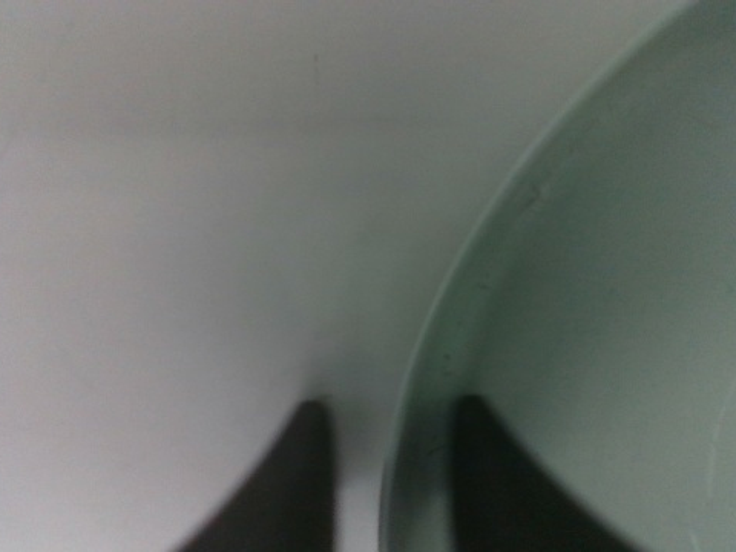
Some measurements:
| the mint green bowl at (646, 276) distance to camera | 0.11 metres |
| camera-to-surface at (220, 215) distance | 0.11 metres |
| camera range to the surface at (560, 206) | 0.11 metres |
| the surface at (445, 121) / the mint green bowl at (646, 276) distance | 0.04 metres |
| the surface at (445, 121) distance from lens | 0.11 metres |
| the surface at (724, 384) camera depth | 0.12 metres |
